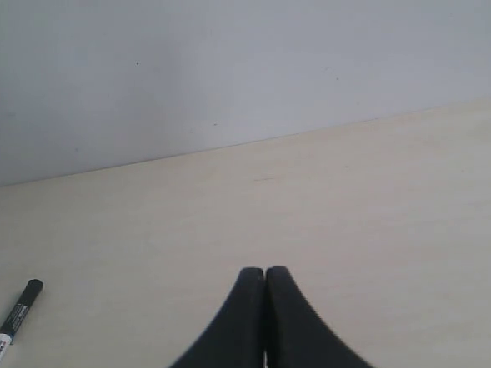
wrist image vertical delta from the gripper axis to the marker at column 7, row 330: 19.1 cm down
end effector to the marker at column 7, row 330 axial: 21.6 cm
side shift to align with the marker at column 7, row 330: 23.4 cm left
